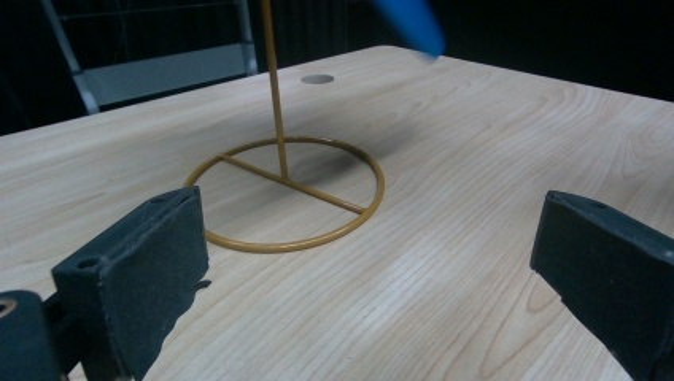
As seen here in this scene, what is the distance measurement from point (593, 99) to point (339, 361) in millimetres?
469

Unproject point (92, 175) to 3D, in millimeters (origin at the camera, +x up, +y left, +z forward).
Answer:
(14, 213, 299)

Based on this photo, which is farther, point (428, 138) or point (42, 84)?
point (42, 84)

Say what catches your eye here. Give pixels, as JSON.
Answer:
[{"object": "thin gold wire stand", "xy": [285, 180]}]

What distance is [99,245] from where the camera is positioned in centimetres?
6.1

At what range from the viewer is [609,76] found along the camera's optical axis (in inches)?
38.60

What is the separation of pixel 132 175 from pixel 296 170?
14.2cm

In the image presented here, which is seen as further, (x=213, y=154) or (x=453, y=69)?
(x=453, y=69)

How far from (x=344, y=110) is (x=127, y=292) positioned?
37.3 cm

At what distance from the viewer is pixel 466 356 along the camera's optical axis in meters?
0.159

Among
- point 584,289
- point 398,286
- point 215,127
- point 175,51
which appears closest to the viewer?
point 584,289

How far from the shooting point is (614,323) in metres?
0.070

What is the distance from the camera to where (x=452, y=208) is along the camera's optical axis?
0.826ft

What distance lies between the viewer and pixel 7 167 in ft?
1.028

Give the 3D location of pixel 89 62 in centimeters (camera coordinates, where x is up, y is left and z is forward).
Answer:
(58.1, 111.9, 154.8)

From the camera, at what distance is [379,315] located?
0.178 meters

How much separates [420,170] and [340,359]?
18.1cm

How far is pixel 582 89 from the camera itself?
46.6cm
